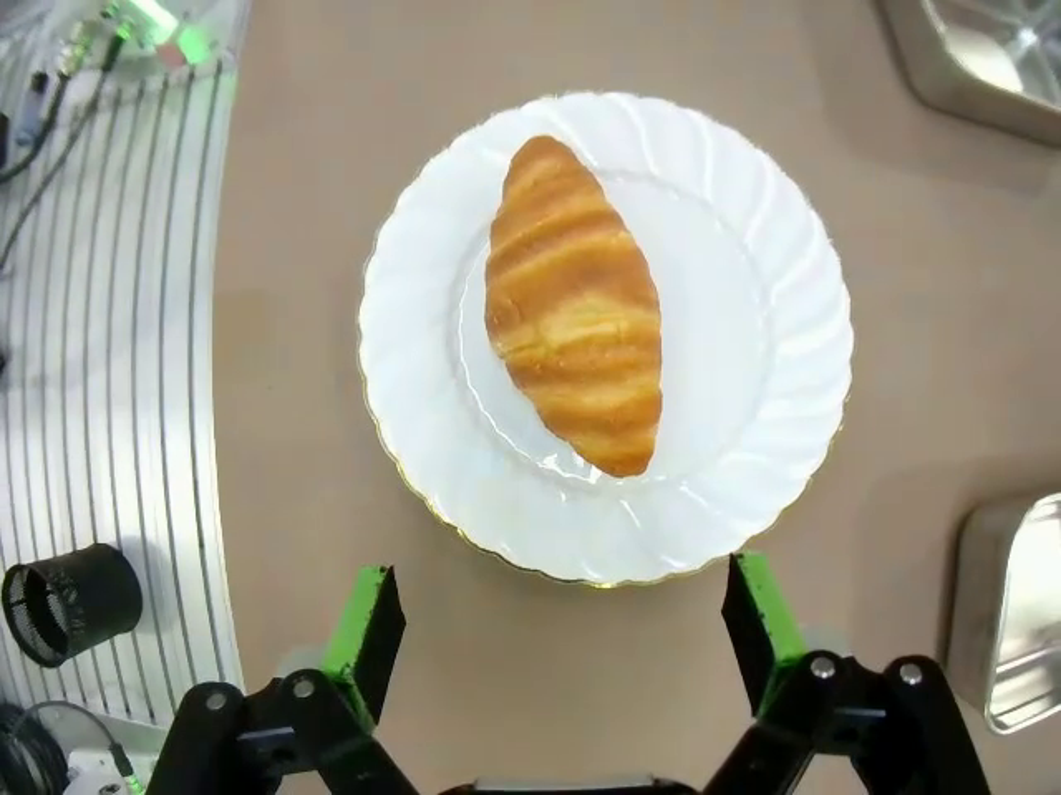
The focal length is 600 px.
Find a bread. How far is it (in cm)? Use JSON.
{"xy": [574, 325], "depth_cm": 22.1}
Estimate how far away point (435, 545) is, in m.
0.265
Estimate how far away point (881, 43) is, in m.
0.266
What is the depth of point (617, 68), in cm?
26.8
